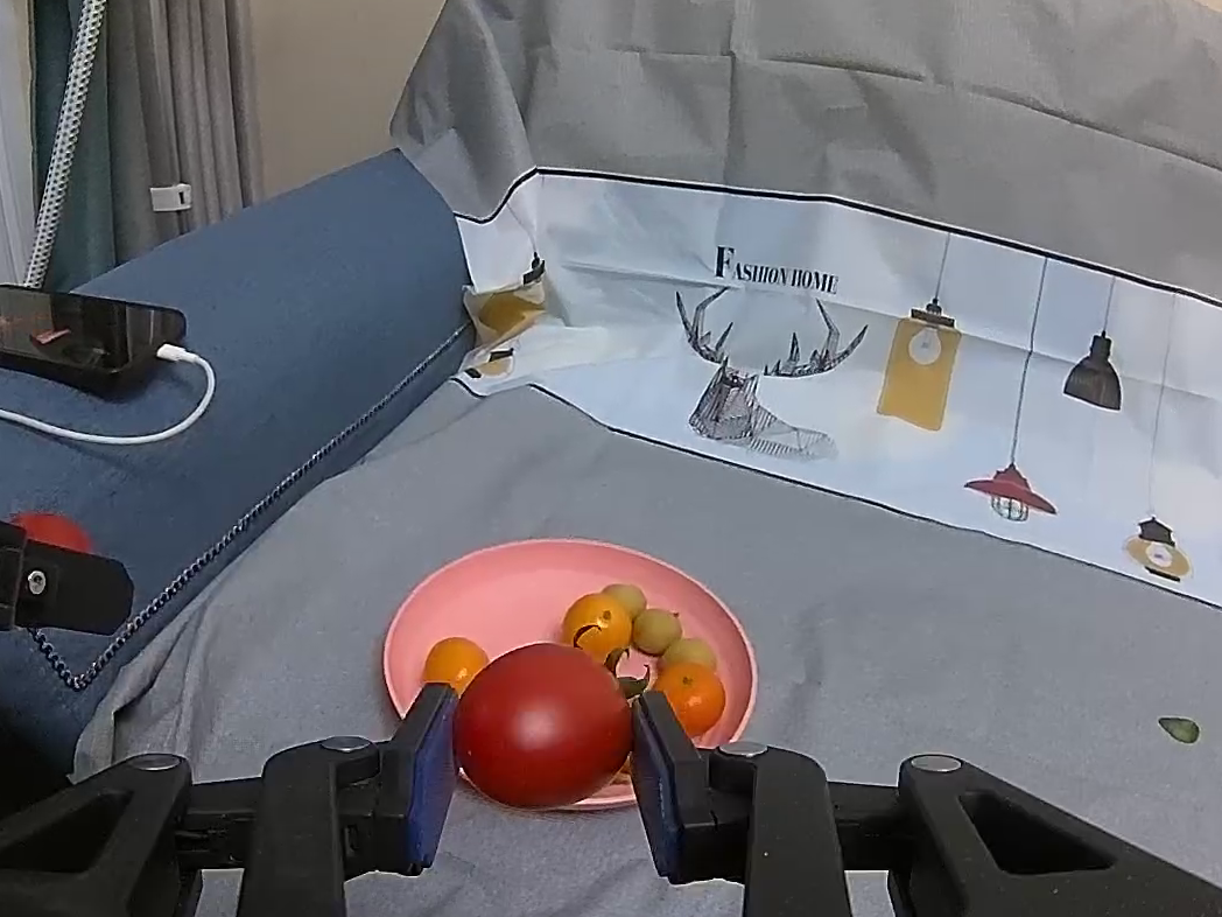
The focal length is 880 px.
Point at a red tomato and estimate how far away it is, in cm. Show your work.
Pixel: (545, 725)
Opposite edges: (505, 653), (575, 801)
Size in pixels = sqrt((575 - 505)^2 + (801 - 653)^2) = 164 px
Actual size: about 2.6 cm
Distance = focal length * actual size / size in pixels = 880 * 2.6 / 164 = 14.0 cm
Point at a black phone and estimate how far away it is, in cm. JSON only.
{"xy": [98, 345], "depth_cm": 43.1}
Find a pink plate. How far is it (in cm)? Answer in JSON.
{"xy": [499, 599], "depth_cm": 51.8}
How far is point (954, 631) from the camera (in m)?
0.518
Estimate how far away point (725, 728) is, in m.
0.429
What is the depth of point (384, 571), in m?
0.538
